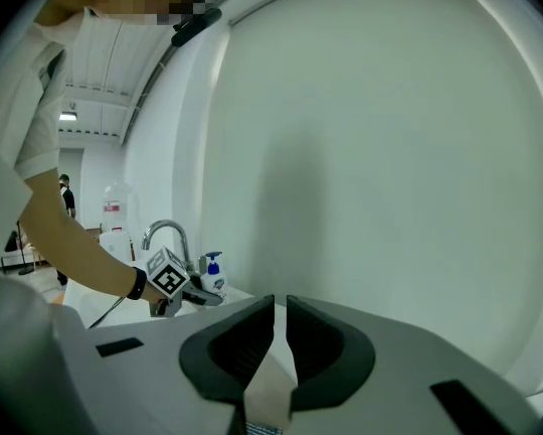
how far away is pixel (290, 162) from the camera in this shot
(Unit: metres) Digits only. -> 0.469
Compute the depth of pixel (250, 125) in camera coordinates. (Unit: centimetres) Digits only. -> 56.2
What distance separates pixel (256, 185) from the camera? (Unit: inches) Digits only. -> 21.5
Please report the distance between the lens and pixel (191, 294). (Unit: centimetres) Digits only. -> 32.2
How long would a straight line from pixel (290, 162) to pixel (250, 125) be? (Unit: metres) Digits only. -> 0.259
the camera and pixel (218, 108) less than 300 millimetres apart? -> No
